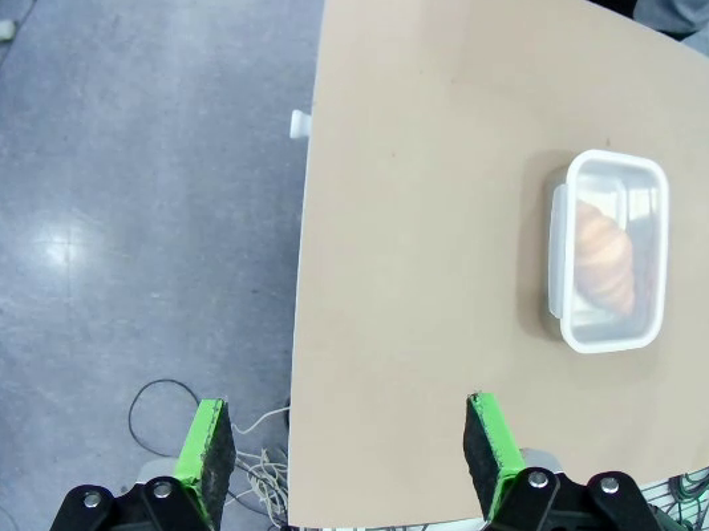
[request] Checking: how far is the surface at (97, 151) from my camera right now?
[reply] roughly 1.226 metres
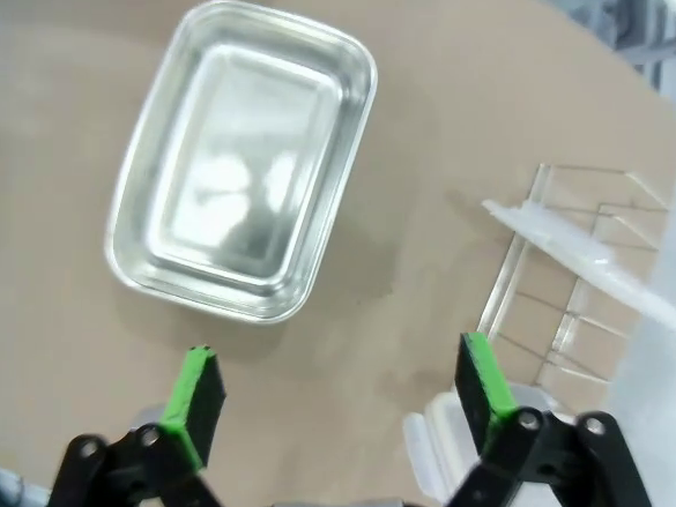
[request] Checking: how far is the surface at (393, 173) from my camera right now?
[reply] roughly 0.305 metres
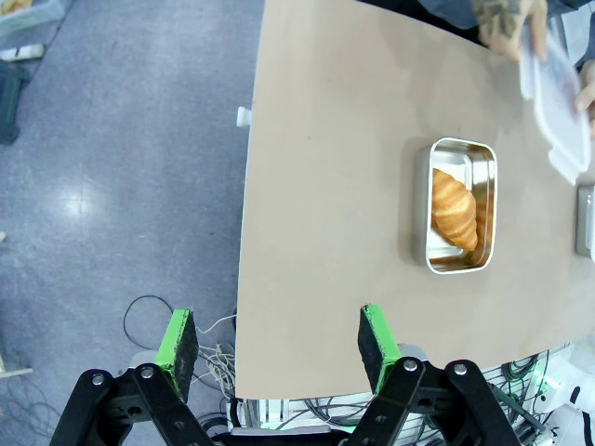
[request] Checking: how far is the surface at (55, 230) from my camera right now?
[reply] roughly 1.189 metres
